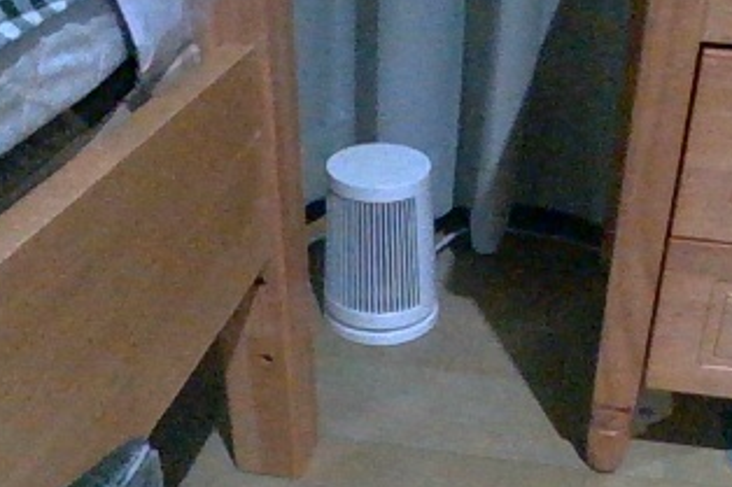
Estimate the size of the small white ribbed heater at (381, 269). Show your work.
Physical span ≈ 20.9 cm
Edge pixels: (381, 145), (381, 343)
Span in the image = 343 − 145 = 198 px
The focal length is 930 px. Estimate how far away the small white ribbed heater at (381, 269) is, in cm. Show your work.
Depth = focal length × physical span / span in the image = 930 × 20.9 / 198 = 98.2 cm
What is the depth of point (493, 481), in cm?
84.0
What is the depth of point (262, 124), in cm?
61.6
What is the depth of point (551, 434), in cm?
89.2
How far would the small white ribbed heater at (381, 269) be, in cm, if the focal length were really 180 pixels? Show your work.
Depth = focal length × physical span / span in the image = 180 × 20.9 / 198 = 19.0 cm
